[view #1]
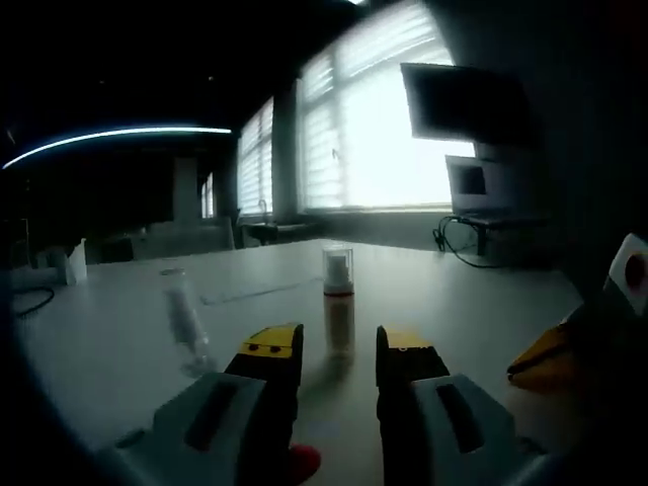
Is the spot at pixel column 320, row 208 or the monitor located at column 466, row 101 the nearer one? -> the monitor located at column 466, row 101
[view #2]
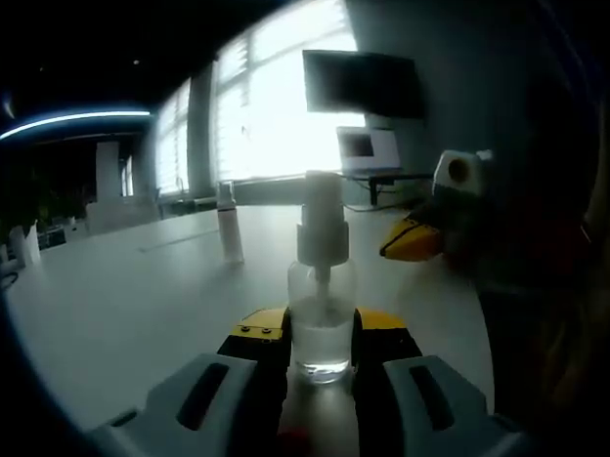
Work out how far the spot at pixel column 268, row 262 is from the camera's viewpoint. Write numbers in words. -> twenty-nine centimetres
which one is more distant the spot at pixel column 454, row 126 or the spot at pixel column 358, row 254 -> the spot at pixel column 454, row 126
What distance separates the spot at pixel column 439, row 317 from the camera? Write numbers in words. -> thirteen centimetres
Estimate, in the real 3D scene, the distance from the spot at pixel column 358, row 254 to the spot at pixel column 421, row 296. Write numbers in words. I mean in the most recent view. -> thirteen centimetres
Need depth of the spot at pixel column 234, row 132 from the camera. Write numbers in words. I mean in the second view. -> one hundred eighty-four centimetres
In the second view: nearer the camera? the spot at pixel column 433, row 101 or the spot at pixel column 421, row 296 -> the spot at pixel column 421, row 296
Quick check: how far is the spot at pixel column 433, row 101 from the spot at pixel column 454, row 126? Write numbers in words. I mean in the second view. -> sixteen centimetres
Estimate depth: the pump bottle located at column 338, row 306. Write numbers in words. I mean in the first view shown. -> nineteen centimetres
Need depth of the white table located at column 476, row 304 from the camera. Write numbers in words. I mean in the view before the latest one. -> twenty-eight centimetres
